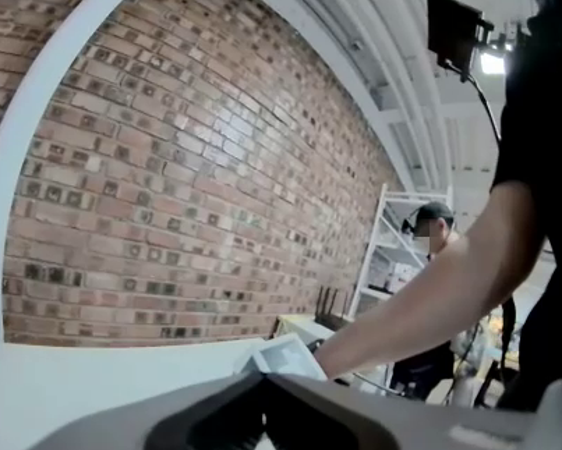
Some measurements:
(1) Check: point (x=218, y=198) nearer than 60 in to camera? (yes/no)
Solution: Yes
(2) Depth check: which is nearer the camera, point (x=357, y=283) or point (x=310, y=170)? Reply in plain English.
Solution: Point (x=310, y=170) is nearer the lens.
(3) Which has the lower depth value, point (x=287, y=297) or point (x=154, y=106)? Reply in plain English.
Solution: Point (x=154, y=106) sits closer.
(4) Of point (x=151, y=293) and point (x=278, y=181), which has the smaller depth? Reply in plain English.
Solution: The closer one is point (x=151, y=293).
